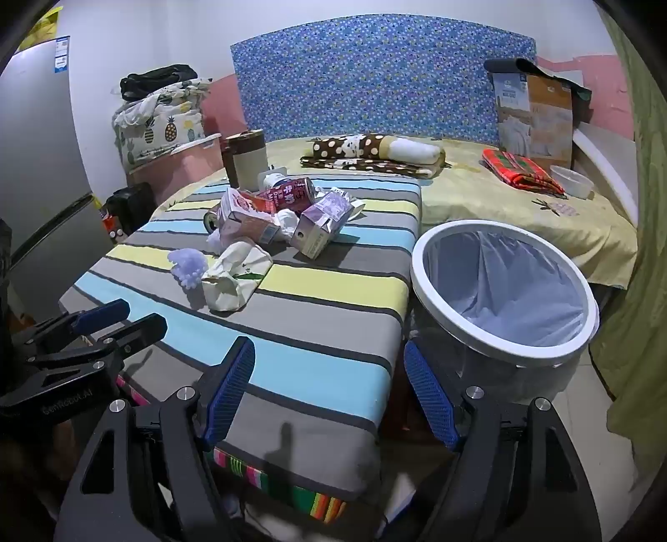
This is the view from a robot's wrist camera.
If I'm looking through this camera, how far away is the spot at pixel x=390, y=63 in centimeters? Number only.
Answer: 105.2
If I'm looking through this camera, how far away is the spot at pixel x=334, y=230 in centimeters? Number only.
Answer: 27.7
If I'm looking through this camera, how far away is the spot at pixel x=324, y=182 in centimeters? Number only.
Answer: 52.6
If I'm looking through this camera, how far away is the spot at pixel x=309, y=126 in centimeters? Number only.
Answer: 143.3
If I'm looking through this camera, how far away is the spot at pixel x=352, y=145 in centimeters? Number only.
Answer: 82.4
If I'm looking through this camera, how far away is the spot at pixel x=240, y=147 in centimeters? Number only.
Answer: 47.2
